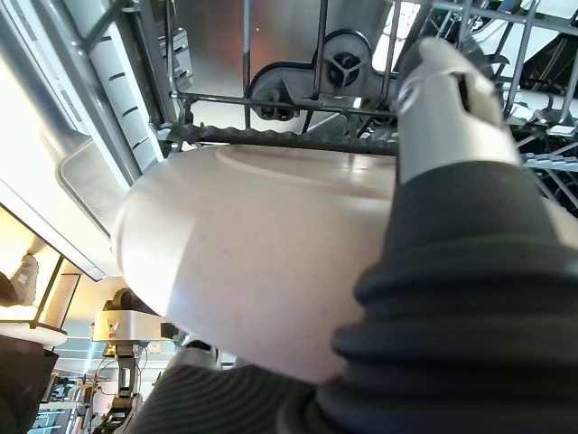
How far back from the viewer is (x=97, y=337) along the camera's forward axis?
6.040 ft

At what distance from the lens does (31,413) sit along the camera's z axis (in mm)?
1196

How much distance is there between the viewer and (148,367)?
79.11 inches

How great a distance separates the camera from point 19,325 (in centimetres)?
122.8

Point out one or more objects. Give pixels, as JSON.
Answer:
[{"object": "dark dishwasher rack", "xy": [271, 136]}]

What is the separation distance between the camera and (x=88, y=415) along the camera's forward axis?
1.985 meters

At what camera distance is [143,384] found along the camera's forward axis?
1.958 m
